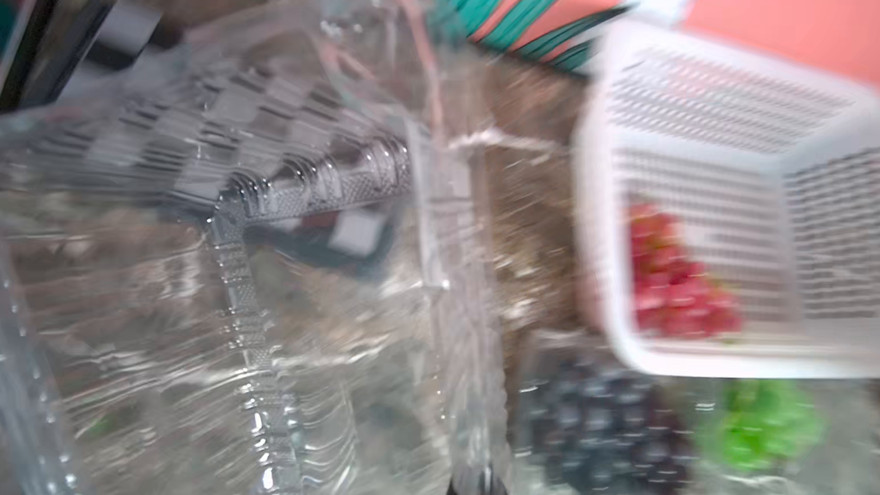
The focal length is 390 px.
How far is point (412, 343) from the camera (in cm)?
32.7
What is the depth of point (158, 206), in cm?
29.5
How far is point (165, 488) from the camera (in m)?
0.264
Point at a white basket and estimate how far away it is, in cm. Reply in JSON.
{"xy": [765, 149], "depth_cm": 45.2}
